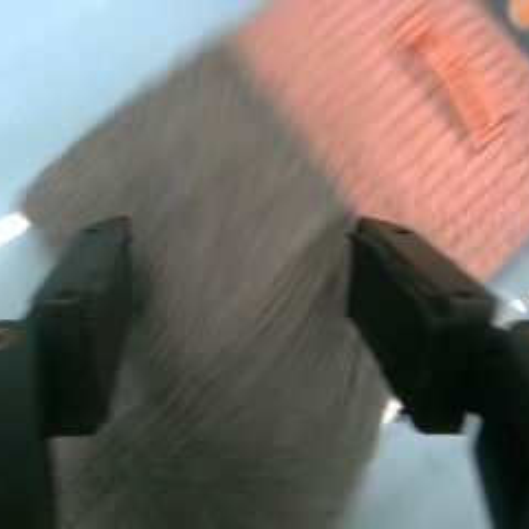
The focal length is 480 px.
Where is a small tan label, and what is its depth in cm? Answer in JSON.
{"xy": [419, 40], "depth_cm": 12.5}
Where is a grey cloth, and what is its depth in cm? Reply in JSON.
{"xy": [232, 446], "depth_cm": 11.2}
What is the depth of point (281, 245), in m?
0.12
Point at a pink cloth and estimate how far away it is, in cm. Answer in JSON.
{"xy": [457, 146], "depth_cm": 12.5}
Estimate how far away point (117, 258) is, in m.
0.09
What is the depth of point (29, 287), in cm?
13.1
